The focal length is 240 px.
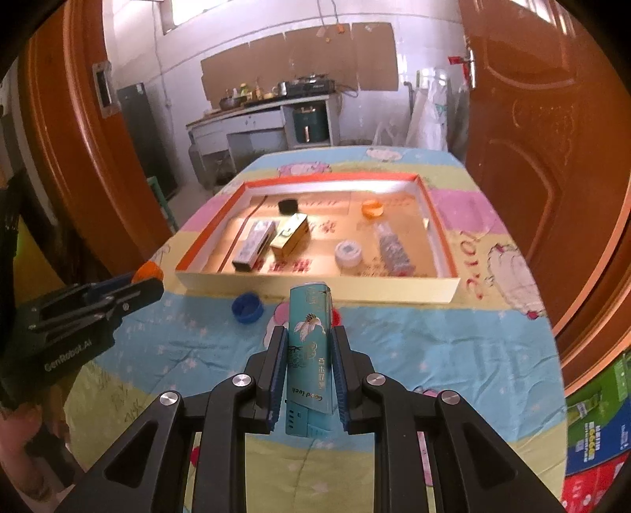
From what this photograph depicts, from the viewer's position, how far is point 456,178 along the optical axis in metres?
0.400

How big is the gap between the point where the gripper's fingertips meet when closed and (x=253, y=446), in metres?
0.103

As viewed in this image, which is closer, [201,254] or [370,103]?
[201,254]

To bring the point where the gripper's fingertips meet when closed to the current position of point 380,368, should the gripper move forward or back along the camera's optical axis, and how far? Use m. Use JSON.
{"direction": "forward", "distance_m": 0.044}

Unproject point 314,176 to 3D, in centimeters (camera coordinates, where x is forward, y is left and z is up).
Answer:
(37.8, -0.5, 15.3)

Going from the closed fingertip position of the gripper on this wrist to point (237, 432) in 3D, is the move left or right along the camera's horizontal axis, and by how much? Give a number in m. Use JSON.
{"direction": "left", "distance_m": 0.021}

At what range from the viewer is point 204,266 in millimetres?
299

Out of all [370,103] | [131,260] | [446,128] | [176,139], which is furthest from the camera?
[176,139]

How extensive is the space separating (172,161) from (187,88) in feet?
3.055

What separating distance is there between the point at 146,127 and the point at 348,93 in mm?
2138

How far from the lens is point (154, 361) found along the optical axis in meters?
0.202

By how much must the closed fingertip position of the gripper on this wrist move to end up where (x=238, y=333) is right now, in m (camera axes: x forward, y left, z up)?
(0.089, 0.070, -0.024)

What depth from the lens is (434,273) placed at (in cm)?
23.3

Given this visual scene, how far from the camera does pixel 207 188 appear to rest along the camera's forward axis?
7.372 feet

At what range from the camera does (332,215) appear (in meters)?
0.326

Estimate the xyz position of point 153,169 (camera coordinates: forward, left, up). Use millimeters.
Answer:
(2156, 1772, 1129)

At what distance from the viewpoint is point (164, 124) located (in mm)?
2058

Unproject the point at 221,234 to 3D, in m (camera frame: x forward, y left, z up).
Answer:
(0.340, 0.132, 0.053)

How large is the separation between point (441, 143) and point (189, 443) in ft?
5.102

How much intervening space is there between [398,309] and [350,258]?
0.073m

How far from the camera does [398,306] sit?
211 millimetres

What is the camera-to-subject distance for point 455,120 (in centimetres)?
117.0

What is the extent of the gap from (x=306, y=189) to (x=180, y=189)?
2.809 metres

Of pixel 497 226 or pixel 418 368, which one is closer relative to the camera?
pixel 418 368

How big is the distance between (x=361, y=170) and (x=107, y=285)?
0.453 metres

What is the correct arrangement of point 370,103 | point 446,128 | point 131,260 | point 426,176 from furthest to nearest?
point 370,103 > point 446,128 > point 426,176 > point 131,260

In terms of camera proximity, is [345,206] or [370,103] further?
[370,103]
